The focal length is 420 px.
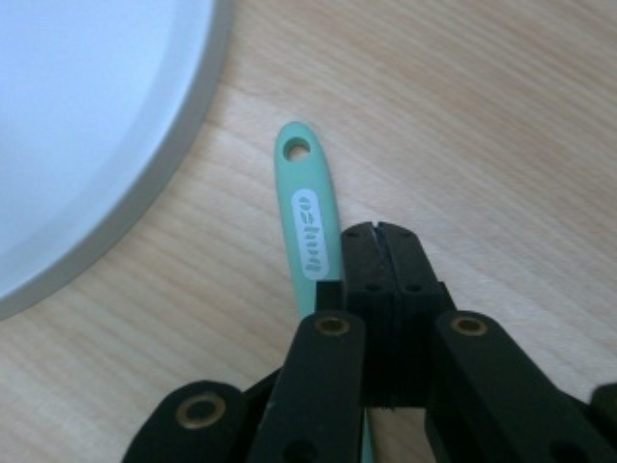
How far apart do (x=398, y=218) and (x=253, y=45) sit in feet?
0.234

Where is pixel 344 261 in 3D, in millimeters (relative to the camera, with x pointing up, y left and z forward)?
(-6, -7, 84)

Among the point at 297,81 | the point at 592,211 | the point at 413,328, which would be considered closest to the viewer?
the point at 413,328

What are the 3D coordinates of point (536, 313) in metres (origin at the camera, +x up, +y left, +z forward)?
(-0.021, -0.060, 0.105)

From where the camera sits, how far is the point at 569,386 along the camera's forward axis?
10.1cm

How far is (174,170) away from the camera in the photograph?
0.420 ft

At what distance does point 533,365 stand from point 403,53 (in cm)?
9.8

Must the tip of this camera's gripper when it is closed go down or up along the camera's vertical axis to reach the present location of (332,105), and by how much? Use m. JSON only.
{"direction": "up", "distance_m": 0.044}

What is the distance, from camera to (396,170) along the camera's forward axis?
0.387 feet

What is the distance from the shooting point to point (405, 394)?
3.08 inches

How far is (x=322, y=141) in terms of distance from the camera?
0.123 m

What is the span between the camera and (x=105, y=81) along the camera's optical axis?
0.417 ft

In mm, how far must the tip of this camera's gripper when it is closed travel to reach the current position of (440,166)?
32

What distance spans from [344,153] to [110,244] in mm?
73

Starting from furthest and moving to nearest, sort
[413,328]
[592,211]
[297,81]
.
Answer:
[297,81] → [592,211] → [413,328]

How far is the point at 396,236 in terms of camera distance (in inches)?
3.80

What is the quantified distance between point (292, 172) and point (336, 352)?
0.211ft

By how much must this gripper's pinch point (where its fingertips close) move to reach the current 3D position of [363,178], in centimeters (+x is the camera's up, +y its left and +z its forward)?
(2.2, 0.1, 0.8)

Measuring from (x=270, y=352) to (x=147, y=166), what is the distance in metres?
0.062

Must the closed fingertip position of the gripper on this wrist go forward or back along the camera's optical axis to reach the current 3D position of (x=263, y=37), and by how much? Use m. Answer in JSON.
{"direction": "forward", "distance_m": 0.021}

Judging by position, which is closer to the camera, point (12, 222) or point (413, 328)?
point (413, 328)

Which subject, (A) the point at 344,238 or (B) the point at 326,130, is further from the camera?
(B) the point at 326,130

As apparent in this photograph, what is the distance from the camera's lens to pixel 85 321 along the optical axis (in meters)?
0.125

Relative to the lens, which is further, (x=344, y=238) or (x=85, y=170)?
(x=85, y=170)

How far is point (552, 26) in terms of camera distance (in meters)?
0.118

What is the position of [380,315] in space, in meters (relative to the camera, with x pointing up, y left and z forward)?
(-0.015, -0.013, 0.076)

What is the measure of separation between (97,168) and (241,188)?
0.041m
